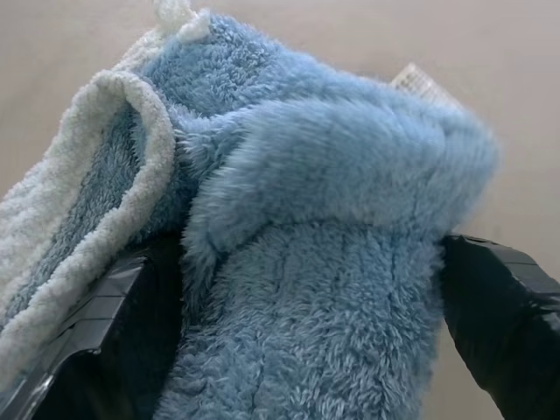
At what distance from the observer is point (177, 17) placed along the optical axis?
0.323 ft

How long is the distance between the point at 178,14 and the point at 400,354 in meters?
0.105

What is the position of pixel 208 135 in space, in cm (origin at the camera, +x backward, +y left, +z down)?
(-7.8, 1.5, -1.7)

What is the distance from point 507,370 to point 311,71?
3.01 inches

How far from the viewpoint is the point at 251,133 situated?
0.247ft

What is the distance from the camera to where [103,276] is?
7.1cm

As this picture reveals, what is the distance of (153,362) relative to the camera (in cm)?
6.9

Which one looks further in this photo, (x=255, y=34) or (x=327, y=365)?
(x=255, y=34)

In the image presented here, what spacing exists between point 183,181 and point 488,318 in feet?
0.234

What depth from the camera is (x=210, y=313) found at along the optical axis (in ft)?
0.256

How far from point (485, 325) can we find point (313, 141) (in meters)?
0.052

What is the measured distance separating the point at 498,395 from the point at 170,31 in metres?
0.119

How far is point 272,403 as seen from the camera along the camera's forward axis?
2.54 inches

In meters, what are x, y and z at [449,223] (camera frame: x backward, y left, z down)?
(-0.080, -0.041, 0.003)

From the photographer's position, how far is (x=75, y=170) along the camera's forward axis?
86mm

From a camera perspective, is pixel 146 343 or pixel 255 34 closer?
pixel 146 343

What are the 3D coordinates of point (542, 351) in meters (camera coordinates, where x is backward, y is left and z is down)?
(-0.061, -0.047, 0.025)

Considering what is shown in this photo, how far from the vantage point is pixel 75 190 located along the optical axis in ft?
0.281

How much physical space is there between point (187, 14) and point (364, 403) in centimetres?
10.7

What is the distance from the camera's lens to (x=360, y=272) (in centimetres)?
7.4

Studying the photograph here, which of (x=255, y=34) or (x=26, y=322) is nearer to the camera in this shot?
(x=26, y=322)
